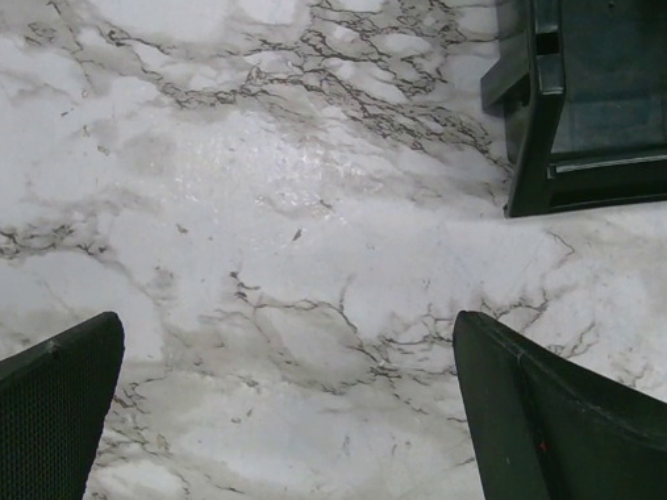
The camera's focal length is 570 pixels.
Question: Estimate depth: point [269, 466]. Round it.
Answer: 0.28 metres

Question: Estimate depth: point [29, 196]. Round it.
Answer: 0.27 metres

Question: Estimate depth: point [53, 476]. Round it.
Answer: 0.11 metres

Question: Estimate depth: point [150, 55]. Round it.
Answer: 0.27 metres

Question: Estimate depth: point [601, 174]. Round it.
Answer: 0.22 metres

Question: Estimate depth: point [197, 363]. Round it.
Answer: 0.28 metres

